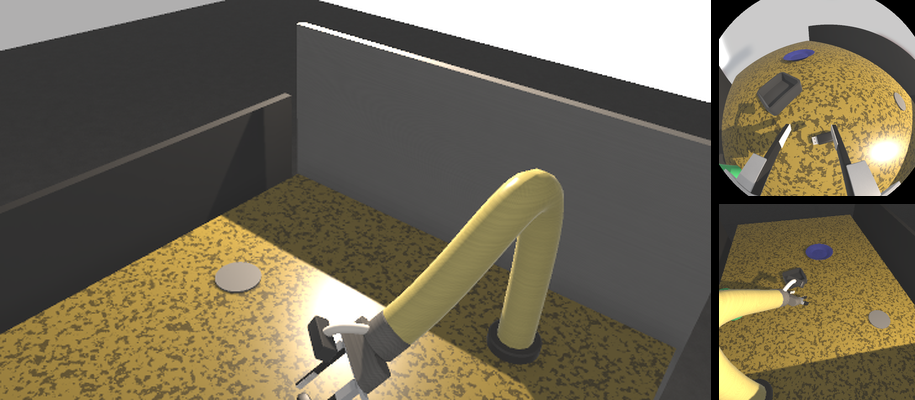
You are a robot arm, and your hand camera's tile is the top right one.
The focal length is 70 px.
Distance (the coaster @ 898,101, the plug @ 822,138): 305 millimeters.
distance camera to the spot at 752,119: 136 millimeters.
the spot at 796,144 camera range: 110 millimeters.
